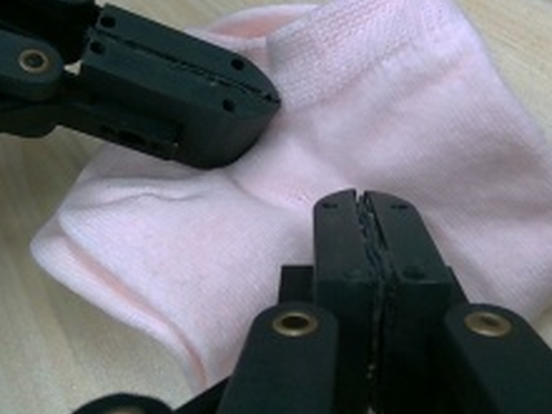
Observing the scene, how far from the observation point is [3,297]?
0.14 meters

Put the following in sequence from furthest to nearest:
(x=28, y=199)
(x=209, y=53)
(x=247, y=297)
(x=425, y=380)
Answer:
(x=28, y=199)
(x=209, y=53)
(x=247, y=297)
(x=425, y=380)

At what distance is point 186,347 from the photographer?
0.09 m

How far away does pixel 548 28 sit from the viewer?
13.2 centimetres

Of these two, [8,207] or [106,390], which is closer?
[106,390]

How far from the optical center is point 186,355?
8.9 centimetres

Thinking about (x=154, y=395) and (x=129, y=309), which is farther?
(x=154, y=395)

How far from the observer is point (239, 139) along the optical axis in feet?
0.34

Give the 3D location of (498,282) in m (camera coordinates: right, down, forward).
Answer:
(0.035, 0.012, 0.083)

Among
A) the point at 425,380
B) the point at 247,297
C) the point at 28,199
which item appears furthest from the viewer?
the point at 28,199

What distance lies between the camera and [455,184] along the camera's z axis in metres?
0.09

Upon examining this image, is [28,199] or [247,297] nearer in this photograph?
[247,297]

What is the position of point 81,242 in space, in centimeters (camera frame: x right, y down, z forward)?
(-3.3, 0.6, 9.6)

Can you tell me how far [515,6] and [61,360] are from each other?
0.14 meters

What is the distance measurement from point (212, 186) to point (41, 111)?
0.115ft

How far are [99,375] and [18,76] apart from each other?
0.07m

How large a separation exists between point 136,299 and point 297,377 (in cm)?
4.3

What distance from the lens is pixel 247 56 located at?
112 mm

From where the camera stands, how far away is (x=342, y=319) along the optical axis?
0.232 feet

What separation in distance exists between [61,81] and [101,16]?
1.7cm

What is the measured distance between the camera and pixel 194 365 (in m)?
0.09

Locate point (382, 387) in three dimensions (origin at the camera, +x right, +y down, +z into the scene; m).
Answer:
(0.014, 0.024, 0.073)
